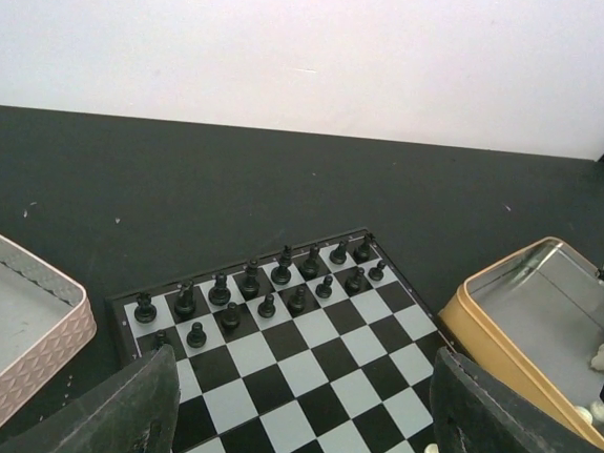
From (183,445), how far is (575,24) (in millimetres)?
716

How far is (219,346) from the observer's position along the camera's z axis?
331mm

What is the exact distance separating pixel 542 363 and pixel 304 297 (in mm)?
250

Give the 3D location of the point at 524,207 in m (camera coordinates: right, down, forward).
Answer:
(0.327, -0.028, 0.599)

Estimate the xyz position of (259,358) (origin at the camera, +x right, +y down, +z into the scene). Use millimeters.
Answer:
(-34, 107, 330)

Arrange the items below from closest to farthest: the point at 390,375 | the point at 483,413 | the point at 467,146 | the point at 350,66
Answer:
1. the point at 483,413
2. the point at 390,375
3. the point at 350,66
4. the point at 467,146

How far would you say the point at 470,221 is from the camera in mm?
546

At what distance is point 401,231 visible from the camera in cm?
50.0

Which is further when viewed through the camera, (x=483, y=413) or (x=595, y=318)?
(x=595, y=318)

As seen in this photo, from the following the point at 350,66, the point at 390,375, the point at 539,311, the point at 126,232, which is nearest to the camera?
the point at 390,375

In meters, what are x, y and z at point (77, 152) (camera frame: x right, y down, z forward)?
(-0.265, -0.086, 0.483)

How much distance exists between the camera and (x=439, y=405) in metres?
0.089

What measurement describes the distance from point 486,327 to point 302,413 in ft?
0.590

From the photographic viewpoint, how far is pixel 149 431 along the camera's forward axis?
3.17 inches

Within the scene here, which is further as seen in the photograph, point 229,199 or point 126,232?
point 229,199

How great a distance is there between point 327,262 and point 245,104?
11.54 inches

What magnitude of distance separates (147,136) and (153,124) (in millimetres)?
30

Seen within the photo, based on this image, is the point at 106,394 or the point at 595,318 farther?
the point at 595,318

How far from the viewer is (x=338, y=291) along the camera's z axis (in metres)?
0.395

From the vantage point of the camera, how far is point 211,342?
0.331 metres

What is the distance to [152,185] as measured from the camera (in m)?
0.470

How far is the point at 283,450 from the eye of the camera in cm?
28.5

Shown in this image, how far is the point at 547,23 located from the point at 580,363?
46.2 cm
